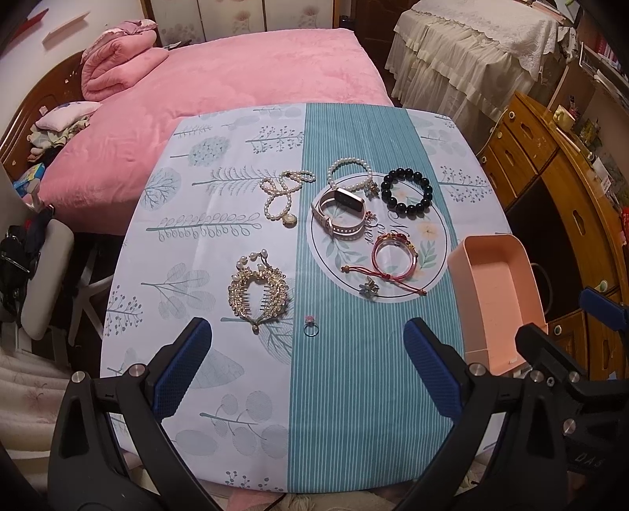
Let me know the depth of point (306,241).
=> 310mm
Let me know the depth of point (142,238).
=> 317mm
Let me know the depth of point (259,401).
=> 221mm
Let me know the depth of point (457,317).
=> 259mm
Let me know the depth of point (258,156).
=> 387mm
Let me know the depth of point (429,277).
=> 285mm
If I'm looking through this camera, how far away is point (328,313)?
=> 268mm
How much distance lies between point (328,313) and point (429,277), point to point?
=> 141mm
